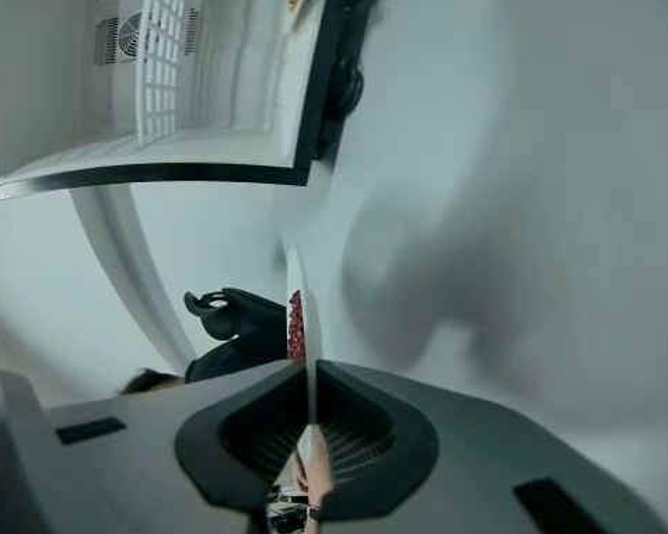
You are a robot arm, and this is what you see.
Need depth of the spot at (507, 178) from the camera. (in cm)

8.5 cm

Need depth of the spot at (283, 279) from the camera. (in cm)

118.4 cm

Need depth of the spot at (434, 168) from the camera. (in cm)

12.6 cm

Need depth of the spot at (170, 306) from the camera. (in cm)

102.9 cm

